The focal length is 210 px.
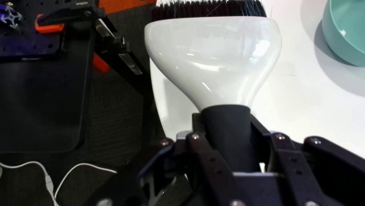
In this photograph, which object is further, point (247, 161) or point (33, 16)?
point (33, 16)

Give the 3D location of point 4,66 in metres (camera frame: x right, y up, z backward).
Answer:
(-0.285, 0.059, -0.332)

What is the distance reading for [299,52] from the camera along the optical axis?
15.04 inches

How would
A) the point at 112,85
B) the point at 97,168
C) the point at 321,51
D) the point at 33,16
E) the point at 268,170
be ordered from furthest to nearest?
1. the point at 112,85
2. the point at 97,168
3. the point at 321,51
4. the point at 33,16
5. the point at 268,170

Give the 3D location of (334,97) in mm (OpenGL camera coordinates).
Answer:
(258, 11, -359)

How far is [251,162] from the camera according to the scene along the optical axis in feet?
0.407

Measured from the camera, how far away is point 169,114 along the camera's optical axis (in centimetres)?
36.7

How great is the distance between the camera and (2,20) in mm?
315

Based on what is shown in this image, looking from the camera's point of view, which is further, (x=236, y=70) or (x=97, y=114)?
(x=97, y=114)

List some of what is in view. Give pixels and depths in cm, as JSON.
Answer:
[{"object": "brush", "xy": [213, 57], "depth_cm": 15.6}]

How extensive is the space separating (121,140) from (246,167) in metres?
1.190

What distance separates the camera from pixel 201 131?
0.450 feet

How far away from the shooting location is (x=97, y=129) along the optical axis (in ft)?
4.088

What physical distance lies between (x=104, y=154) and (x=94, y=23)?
1.018 m

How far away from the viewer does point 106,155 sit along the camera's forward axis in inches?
47.19

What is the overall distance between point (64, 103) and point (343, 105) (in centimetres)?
44.7

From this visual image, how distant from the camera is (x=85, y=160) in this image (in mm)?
1188
